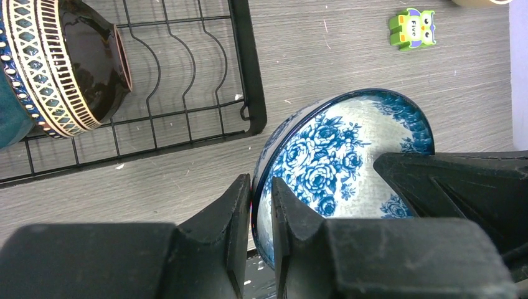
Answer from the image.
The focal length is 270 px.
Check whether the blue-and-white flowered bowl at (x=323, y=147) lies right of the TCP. yes
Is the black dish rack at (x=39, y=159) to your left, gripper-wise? yes
